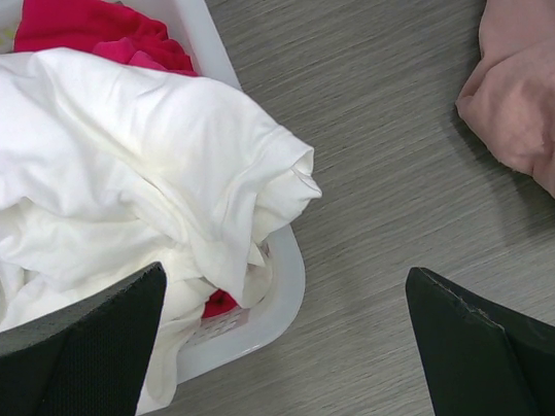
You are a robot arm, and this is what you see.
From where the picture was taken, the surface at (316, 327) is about 11.7 inches away.
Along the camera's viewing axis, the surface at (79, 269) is 8.1 inches out.
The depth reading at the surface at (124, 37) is 11.1 inches.
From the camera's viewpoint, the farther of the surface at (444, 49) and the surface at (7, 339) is the surface at (444, 49).
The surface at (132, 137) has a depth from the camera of 8.6 inches.
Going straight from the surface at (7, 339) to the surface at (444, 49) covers 13.5 inches.
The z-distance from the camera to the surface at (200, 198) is 8.0 inches.
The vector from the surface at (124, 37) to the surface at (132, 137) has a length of 4.1 inches.
